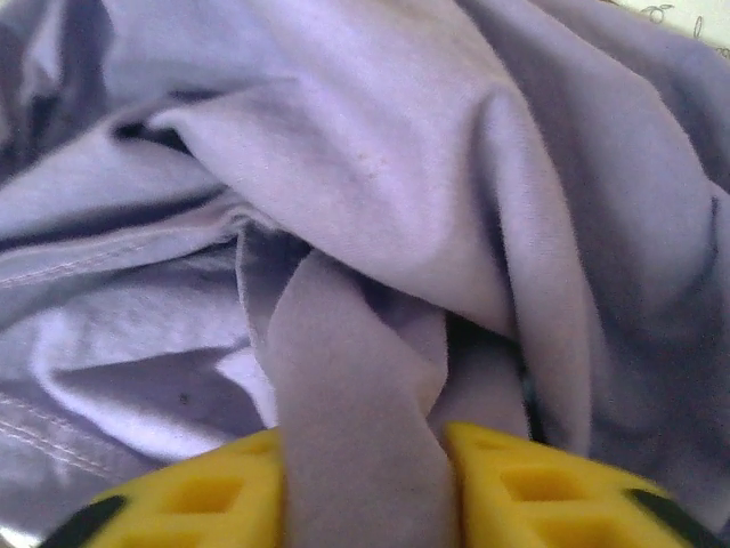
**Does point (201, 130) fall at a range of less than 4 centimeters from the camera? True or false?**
False

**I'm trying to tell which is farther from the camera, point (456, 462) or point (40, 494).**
Point (40, 494)

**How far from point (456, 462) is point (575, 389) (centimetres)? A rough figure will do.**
Roughly 3 centimeters

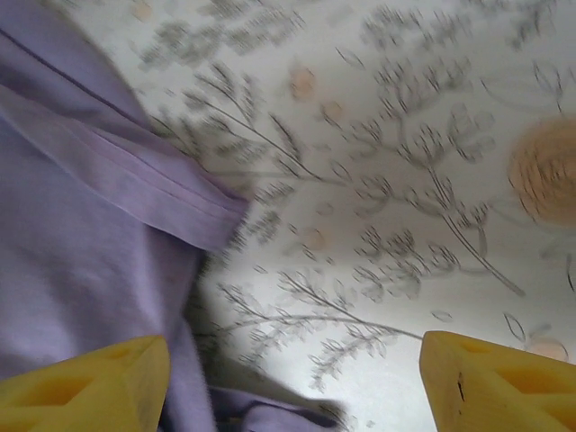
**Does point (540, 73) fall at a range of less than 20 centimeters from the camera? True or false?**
True

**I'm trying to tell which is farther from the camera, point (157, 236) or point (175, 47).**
Point (175, 47)

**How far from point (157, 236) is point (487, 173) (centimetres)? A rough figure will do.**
Roughly 13 centimeters

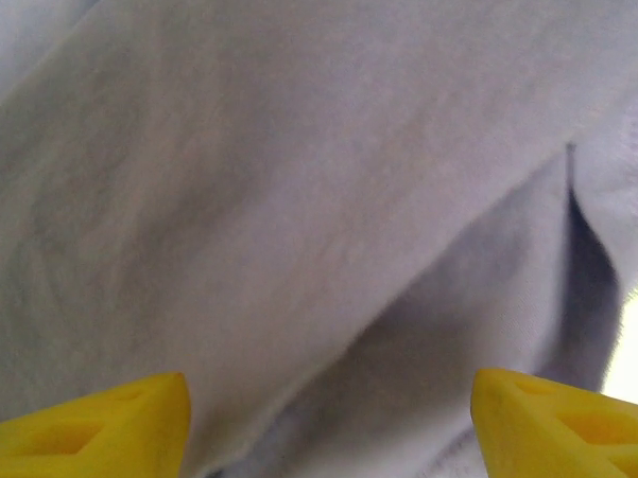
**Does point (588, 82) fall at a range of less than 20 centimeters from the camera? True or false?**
True

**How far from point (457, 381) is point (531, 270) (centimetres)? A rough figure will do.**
Roughly 4 centimeters

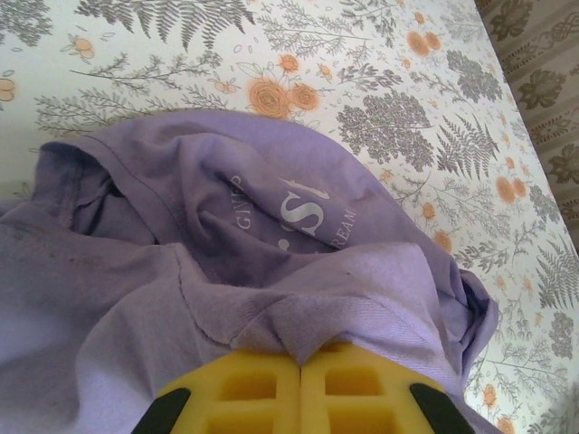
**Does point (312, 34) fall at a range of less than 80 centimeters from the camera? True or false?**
True

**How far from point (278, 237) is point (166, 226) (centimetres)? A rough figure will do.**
Roughly 8 centimeters

